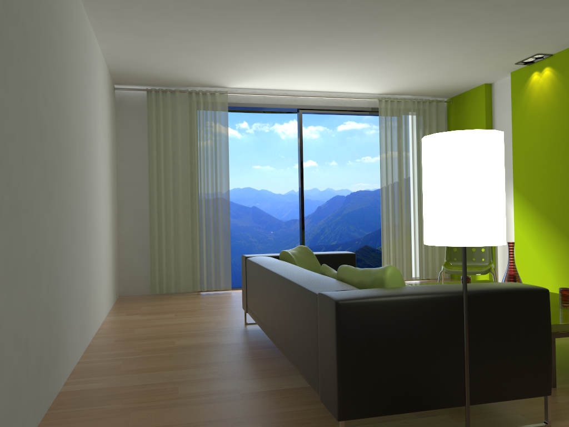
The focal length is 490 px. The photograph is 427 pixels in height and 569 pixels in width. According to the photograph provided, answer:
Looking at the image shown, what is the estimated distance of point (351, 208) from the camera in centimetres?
1298

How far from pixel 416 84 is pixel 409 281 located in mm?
2720

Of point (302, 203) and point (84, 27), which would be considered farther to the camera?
point (302, 203)

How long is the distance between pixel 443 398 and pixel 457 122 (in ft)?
18.6

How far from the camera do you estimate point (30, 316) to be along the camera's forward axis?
7.32 ft

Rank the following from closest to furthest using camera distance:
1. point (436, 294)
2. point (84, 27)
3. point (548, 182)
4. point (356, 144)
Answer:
1. point (436, 294)
2. point (84, 27)
3. point (548, 182)
4. point (356, 144)

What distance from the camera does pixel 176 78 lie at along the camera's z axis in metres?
5.88

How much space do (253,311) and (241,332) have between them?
334 millimetres

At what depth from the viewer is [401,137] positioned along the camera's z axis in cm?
697

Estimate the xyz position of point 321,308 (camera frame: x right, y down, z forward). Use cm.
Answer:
(16, 41, 214)

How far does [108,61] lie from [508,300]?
4.65 meters

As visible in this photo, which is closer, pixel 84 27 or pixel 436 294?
pixel 436 294

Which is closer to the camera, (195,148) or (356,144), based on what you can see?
(195,148)

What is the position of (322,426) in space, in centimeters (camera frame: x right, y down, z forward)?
(17, 97, 225)

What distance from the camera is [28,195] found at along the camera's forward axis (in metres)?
2.23

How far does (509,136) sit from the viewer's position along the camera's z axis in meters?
6.12

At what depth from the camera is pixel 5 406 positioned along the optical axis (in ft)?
6.14

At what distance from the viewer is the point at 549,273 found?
537 cm

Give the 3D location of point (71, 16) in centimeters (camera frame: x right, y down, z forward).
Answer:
(-145, -134, 336)

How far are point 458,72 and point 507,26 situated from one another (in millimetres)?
1435

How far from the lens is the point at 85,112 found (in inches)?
152

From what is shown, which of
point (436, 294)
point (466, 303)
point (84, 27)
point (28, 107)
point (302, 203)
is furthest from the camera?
point (302, 203)

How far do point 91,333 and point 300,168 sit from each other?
3.69m
